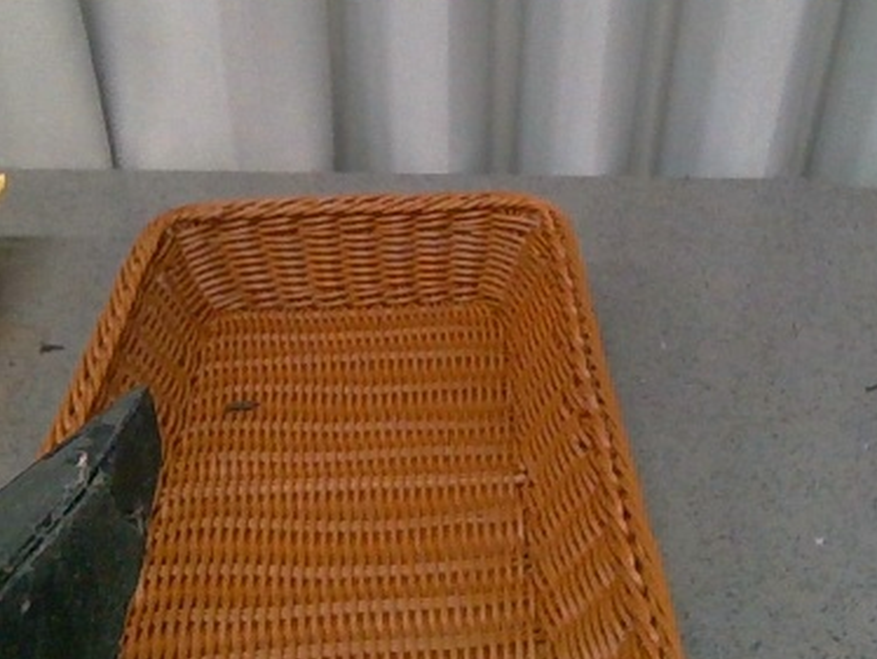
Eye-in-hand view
- From the camera's perspective on the wrist, up or down to point at the basket @ (x=404, y=552)? Reply in plain English.
- Head down to aim at the basket @ (x=404, y=552).
- Along the direction of approach, how far does the basket @ (x=404, y=552) lie ahead of the tips? Reply in plain English.
- About 193 mm along the axis.
- I'm aiming for the basket @ (x=404, y=552): left or right from here? Reply in plain English.
- Left for the basket @ (x=404, y=552).
